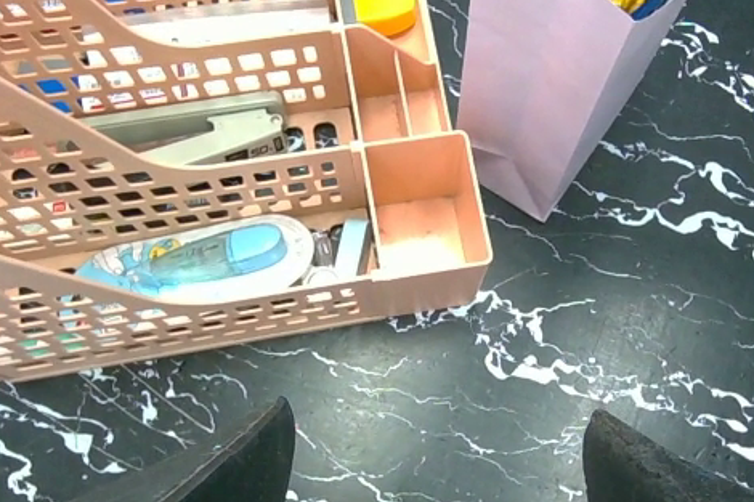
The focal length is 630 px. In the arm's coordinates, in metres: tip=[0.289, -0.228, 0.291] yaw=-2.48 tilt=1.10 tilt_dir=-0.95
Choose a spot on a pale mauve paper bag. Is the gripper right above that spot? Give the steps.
Pale mauve paper bag: pixel (555, 58)
Where the gripper would land: (408, 464)
Offset right in the picture ≈ 0.065 m
Offset up in the picture ≈ 0.190 m
Picture right, in the arm's axes = (cos(yaw), sin(yaw)) = (cos(-2.48), sin(-2.48)) = (-0.789, -0.614)
Picture up, in the arm's axes = (-sin(yaw), cos(yaw)) = (0.614, -0.789)
Move = offset right · picture right + offset up · picture up = 0.065 · (-0.789, -0.614) + 0.190 · (0.614, -0.789) = (0.065, -0.190) m
New position = tip + move = (0.289, -0.228) + (0.065, -0.190) = (0.354, -0.418) m
Length of the move = √(0.065² + (-0.190)²) = 0.201 m
Lined up (within 0.02 m)? 0.201 ≥ 0.02, so no
